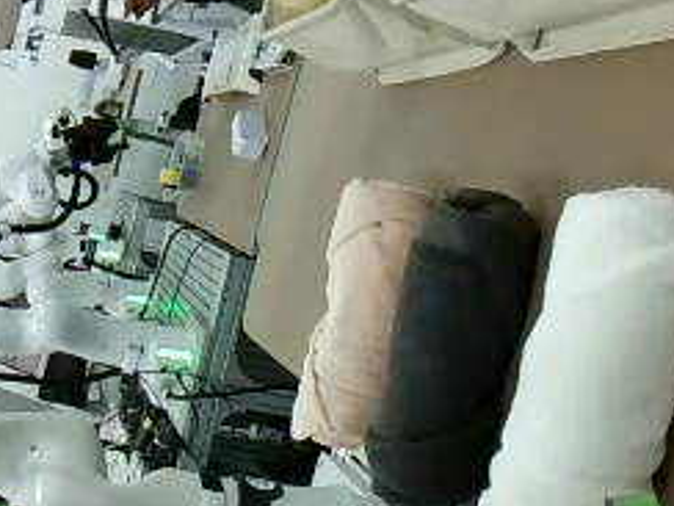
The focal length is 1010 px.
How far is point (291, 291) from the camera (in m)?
1.125
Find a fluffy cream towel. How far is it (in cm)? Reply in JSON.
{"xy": [377, 228], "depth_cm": 76.4}
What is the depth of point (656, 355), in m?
0.433
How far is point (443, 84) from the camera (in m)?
0.853
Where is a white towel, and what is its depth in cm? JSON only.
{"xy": [642, 264], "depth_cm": 42.7}
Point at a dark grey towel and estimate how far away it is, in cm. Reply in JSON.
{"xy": [476, 255], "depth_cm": 60.0}
